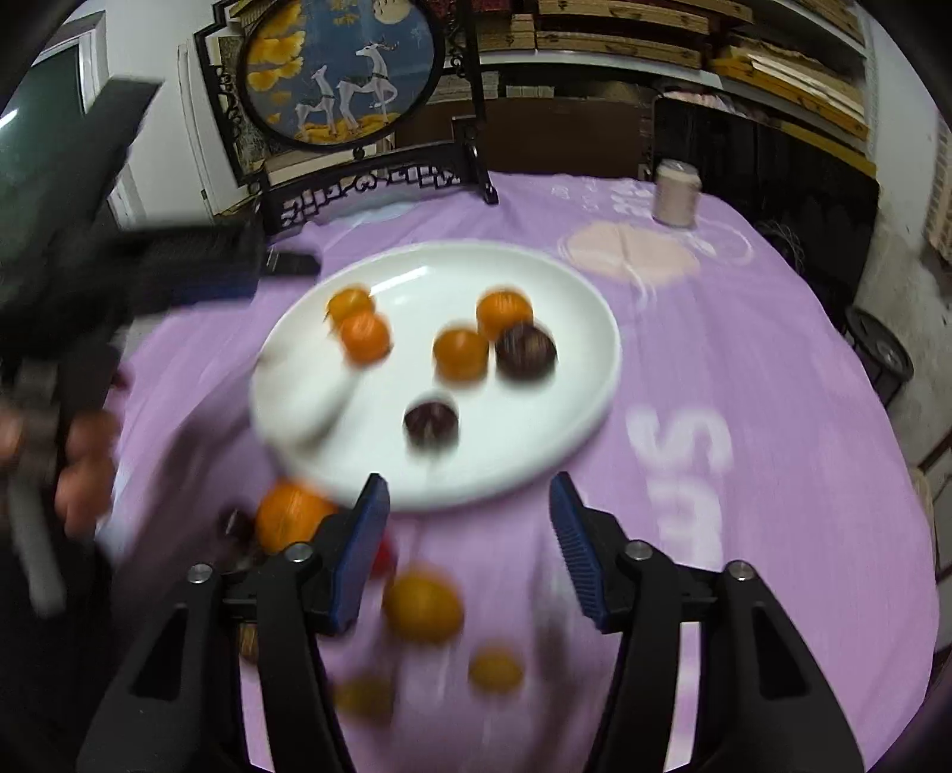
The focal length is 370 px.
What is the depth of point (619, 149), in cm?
91.5
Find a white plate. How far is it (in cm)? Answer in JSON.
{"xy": [517, 433], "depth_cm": 21.2}
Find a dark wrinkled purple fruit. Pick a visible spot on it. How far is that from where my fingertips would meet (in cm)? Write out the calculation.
Where the fingertips would meet: pixel (474, 489), depth: about 12.9 cm
Dark wrinkled purple fruit: pixel (523, 350), depth: about 23.0 cm
Ahead = object depth - fingertip depth = 23.0 - 12.9 = 10.1 cm
Right of the fingertips: about 3.2 cm
Down from the fingertips: about -6.0 cm
Total distance = sqrt(ahead^2 + right^2 + down^2) = sqrt(10.1^2 + 3.2^2 + (-6.0)^2) = 12.2 cm
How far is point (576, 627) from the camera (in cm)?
14.0
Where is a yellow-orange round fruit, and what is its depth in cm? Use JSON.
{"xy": [289, 516], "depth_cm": 15.5}
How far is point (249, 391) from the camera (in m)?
0.26
